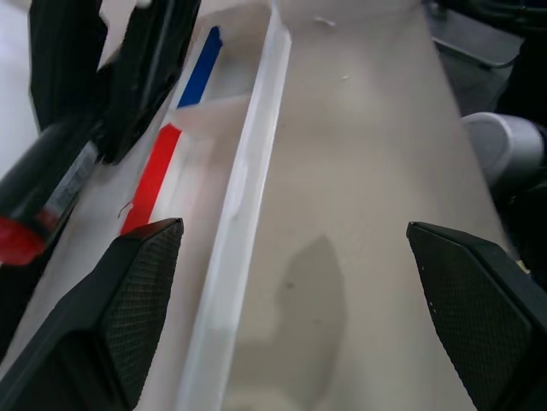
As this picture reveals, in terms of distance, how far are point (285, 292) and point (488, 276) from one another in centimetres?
8.7

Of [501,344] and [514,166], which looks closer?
[501,344]

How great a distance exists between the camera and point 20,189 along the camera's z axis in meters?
0.088

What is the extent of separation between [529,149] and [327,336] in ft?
0.996

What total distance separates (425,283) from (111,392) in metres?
0.078

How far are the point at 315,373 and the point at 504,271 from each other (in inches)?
3.32

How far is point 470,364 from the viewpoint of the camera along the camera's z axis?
69 mm

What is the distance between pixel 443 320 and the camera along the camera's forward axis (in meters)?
0.081

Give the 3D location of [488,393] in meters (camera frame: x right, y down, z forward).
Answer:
(0.041, 0.036, 0.064)

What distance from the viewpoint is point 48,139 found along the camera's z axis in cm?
10.3

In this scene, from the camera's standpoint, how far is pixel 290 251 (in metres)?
0.152

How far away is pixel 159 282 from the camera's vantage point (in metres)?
0.081

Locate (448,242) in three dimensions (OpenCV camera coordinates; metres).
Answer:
(0.042, 0.008, 0.079)

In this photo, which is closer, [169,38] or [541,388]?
[541,388]

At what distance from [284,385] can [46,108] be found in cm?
12.5

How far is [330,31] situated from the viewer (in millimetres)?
246

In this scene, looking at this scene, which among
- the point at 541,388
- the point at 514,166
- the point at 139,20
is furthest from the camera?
the point at 514,166

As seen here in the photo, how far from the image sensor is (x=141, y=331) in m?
0.070

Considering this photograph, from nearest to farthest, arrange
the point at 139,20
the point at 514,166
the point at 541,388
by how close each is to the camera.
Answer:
the point at 541,388, the point at 139,20, the point at 514,166

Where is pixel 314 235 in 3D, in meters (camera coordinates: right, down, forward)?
(0.019, 0.013, 0.157)

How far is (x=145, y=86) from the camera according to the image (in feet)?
0.378
